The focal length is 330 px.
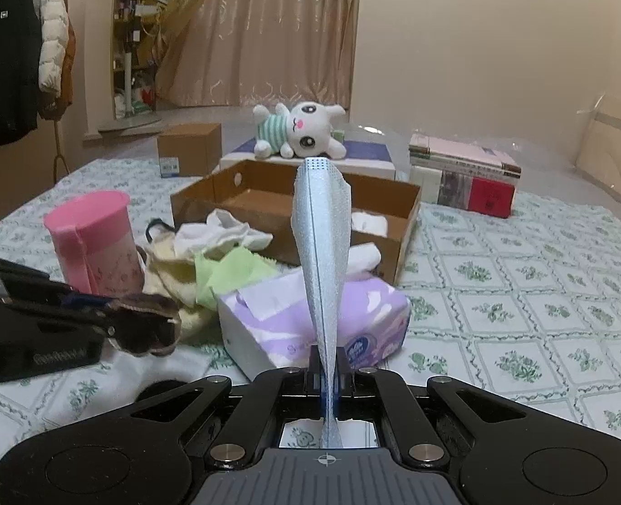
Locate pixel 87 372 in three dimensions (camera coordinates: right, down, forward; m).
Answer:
(-0.217, 0.111, 0.261)

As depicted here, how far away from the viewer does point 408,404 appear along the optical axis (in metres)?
0.072

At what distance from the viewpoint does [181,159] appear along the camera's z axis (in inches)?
28.54

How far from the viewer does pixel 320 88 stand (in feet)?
6.563

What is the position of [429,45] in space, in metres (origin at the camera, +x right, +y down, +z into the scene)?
(0.503, -0.911, 1.219)

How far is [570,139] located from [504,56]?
558 millimetres

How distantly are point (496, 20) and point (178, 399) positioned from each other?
1.728 m

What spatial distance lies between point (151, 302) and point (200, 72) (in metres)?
2.333

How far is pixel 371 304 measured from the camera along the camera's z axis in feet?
0.869

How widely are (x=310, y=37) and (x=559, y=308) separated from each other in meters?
2.117

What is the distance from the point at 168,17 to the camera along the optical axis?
4.696 ft

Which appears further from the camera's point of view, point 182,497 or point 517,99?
point 517,99

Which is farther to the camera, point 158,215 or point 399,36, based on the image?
point 399,36

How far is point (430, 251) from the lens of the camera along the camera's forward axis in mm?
473

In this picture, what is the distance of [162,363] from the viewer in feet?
0.921

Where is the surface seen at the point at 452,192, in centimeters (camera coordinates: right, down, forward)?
(28.2, -12.3, 63.6)

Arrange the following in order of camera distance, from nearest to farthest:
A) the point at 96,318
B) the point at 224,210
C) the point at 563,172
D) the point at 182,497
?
the point at 182,497, the point at 96,318, the point at 224,210, the point at 563,172

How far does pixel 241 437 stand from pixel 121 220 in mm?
273

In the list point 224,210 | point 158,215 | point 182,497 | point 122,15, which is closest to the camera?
point 182,497

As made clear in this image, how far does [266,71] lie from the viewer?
2.010 m

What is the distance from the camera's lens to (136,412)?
6.6 cm

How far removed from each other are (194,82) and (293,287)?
2.328 metres

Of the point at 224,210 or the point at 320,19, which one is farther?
the point at 320,19
